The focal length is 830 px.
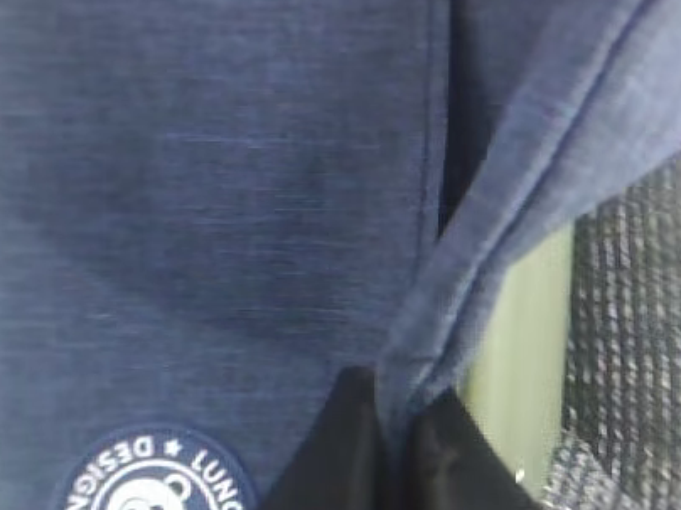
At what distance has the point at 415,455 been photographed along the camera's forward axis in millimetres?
96

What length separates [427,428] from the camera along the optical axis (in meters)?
0.098

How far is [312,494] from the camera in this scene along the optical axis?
86 mm

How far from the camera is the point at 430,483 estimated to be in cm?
8.7

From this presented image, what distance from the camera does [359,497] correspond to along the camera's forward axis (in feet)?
0.279

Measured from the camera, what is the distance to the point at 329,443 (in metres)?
0.096
